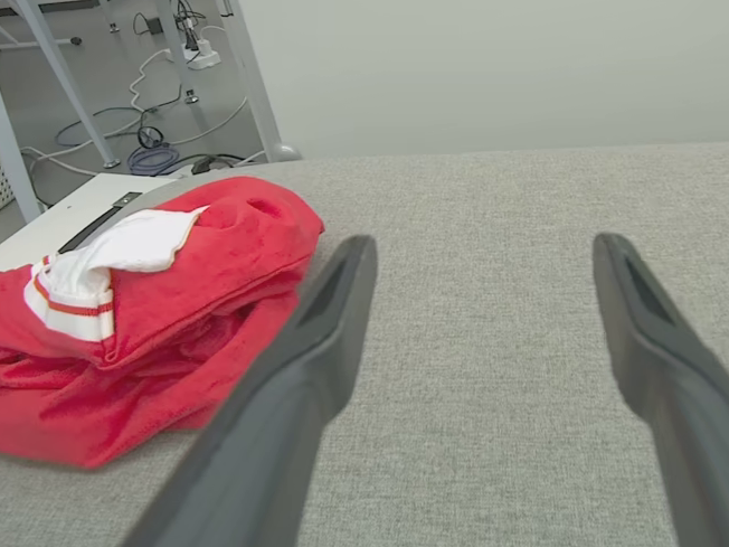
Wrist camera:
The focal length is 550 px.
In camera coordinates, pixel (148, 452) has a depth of 28.4 centimeters.
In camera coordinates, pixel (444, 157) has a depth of 46.2 centimeters.
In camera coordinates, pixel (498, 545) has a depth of 21.5 centimeters.
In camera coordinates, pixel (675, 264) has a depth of 29.3 centimeters.
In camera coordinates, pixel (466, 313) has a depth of 30.1 centimeters.
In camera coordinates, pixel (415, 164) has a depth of 45.5 centimeters.
